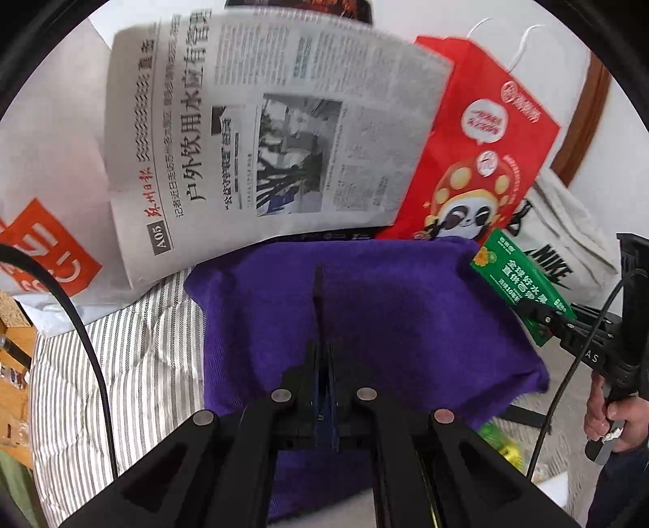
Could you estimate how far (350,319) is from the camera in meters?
0.233

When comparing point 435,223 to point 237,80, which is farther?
point 435,223

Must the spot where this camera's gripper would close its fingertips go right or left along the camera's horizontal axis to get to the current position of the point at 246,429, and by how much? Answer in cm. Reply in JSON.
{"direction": "left", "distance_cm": 2.1}

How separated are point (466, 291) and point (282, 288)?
0.240 m

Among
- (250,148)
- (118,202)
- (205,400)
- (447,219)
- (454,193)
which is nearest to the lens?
(118,202)

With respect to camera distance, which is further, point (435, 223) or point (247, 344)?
point (435, 223)

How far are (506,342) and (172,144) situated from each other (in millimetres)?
393

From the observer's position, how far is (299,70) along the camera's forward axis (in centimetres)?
12.8

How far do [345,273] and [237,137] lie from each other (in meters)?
0.166

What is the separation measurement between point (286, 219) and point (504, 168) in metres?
0.281

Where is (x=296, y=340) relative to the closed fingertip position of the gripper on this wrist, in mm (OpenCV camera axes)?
(-20, 15, 78)

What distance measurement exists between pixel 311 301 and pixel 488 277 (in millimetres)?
188

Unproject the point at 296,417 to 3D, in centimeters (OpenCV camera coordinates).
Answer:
(-0.8, 4.3, 7.1)

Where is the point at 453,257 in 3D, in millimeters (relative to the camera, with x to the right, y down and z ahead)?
(180, -33, 302)

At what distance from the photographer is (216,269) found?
0.635 ft

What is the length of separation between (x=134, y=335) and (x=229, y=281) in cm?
10.8

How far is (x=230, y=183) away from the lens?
0.171 m

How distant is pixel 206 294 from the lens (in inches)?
7.25

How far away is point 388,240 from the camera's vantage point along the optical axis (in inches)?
10.54

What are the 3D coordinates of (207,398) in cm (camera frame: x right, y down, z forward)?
(-7.3, 7.5, 13.7)

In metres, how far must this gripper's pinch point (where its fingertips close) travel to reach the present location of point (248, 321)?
0.095

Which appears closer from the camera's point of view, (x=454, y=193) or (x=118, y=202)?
(x=118, y=202)

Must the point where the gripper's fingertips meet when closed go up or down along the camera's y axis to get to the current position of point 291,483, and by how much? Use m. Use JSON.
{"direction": "down", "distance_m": 0.101}

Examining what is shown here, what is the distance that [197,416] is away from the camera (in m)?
0.064

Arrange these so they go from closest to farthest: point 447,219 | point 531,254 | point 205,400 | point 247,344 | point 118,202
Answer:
point 118,202
point 205,400
point 247,344
point 447,219
point 531,254

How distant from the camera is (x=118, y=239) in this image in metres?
0.111

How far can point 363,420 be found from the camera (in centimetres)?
6.9
